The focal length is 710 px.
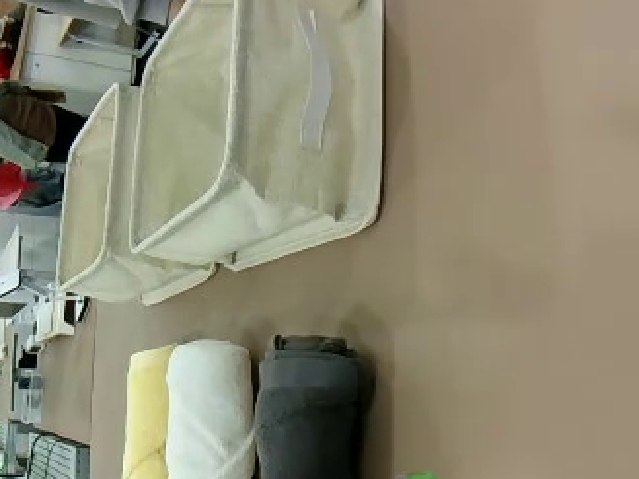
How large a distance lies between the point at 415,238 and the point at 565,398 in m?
0.175

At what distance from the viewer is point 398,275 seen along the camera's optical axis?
51.7 cm

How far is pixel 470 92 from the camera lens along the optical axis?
1.553ft

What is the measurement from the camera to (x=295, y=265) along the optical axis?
2.136 feet

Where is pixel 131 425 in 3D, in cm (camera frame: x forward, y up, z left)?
(79.1, -21.8, 21.9)

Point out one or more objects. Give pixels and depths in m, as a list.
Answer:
- grey towel [312, 474]: 0.471 m

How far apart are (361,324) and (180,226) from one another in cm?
17.2

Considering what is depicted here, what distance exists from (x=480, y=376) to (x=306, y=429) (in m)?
0.128

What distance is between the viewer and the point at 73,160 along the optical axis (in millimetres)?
1007

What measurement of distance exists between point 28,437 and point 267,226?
283.5cm

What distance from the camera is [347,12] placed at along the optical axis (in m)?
0.580

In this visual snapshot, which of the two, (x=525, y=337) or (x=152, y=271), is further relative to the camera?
(x=152, y=271)

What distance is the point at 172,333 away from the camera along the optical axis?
916 millimetres

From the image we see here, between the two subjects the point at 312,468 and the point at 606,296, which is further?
the point at 312,468

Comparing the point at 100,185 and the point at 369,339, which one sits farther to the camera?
the point at 100,185

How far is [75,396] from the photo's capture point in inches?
88.48

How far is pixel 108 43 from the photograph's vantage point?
12.948ft

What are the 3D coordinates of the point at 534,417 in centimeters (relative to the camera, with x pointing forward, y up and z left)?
(38.2, -9.7, -12.4)
